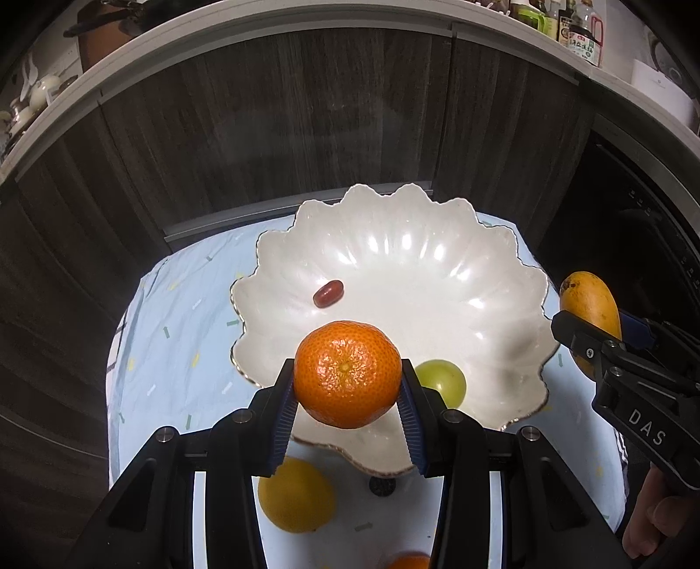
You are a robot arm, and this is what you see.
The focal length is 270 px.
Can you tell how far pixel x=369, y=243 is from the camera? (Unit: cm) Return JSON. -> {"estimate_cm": 29.8}
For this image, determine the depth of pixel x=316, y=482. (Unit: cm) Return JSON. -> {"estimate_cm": 15.1}
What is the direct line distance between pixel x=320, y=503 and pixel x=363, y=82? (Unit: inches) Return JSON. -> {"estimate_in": 19.9}
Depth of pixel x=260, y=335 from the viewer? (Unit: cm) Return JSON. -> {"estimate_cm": 21.3}
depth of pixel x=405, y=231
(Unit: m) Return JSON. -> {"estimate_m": 0.296}
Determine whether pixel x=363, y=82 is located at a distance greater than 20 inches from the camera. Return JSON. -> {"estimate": false}
